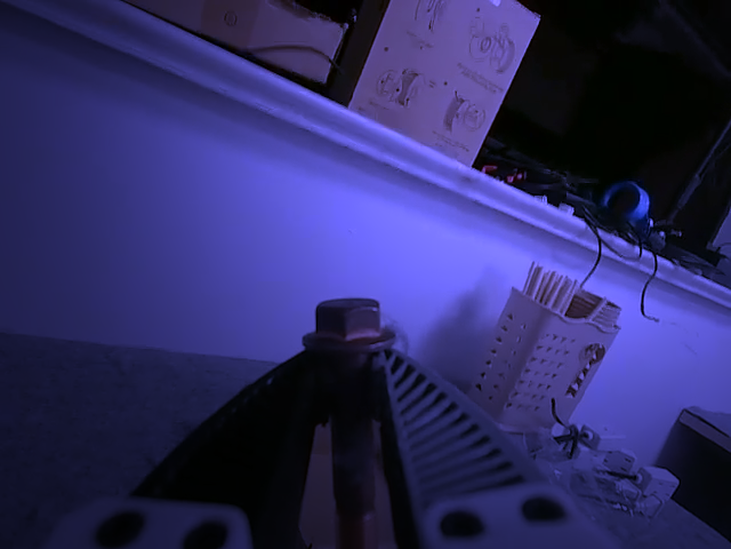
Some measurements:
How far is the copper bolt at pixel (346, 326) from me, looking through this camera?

11.5 centimeters.

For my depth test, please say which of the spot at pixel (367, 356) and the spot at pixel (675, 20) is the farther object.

The spot at pixel (675, 20).

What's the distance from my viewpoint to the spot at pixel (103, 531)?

7.3 centimeters.

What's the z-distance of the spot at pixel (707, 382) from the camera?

95.9 centimeters.

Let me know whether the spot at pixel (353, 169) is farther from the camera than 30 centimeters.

Yes.

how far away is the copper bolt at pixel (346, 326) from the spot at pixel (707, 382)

107.6 centimeters.

